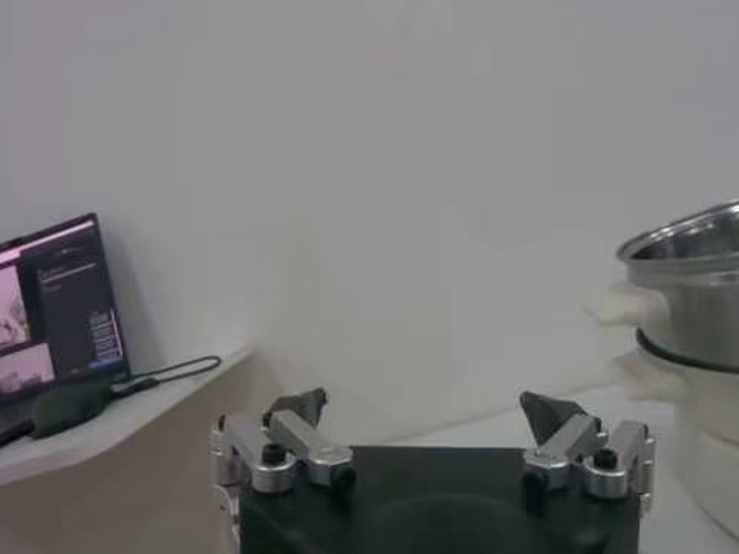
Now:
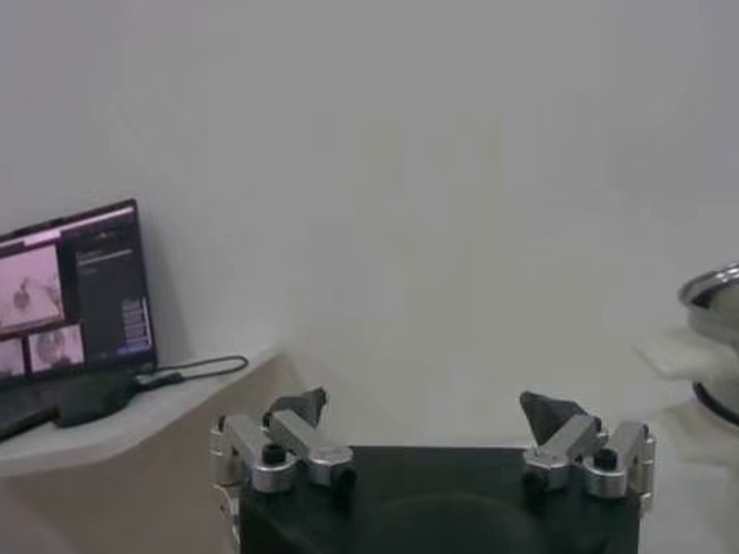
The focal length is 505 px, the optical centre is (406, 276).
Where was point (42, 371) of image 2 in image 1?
[11, 393]
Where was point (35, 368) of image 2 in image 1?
[4, 390]
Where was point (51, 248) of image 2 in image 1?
[11, 269]
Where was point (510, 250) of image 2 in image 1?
[468, 232]
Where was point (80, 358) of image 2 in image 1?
[50, 376]
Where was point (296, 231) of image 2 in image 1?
[259, 231]
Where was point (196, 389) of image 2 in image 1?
[171, 390]
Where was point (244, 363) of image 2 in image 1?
[217, 362]
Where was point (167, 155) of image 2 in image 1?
[124, 166]
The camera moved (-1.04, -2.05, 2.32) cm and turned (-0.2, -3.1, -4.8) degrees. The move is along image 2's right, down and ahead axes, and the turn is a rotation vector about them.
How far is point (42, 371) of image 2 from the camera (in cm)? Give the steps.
Same point in image 1: (11, 393)
Lens distortion: small
Corrected for the turn = (11, 393) rotated by (0.2, 3.1, 4.8) degrees = (46, 356)
Parallax in y = 356 - 371 = -15 px
Pixels from centre = 356 - 276 = 80 px
Depth = (focal length × move down - pixels from centre × move ahead) / parallax = (505 × (-2.05) - 80 × 2.32) / (-15) = (-1035.25 - 185.6) / (-15) = -1220.85 / (-15) = 81.4 cm
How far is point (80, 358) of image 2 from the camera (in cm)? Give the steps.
Same point in image 1: (50, 376)
Lens distortion: small
Corrected for the turn = (50, 376) rotated by (0.2, 3.1, 4.8) degrees = (83, 343)
Parallax in y = 343 - 358 = -15 px
Pixels from centre = 343 - 276 = 67 px
Depth = (focal length × move down - pixels from centre × move ahead) / parallax = (505 × (-2.05) - 67 × 2.32) / (-15) = (-1035.25 - 155.44) / (-15) = -1190.69 / (-15) = 79.4 cm
